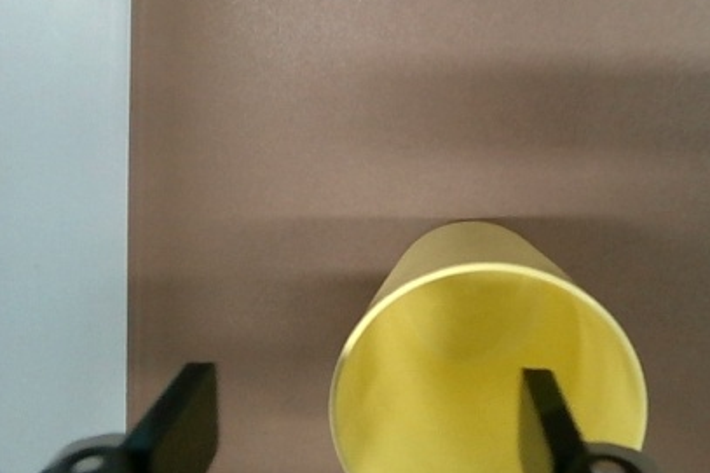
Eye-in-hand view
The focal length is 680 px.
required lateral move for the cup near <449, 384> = Right
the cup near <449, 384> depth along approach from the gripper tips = 2.6 inches
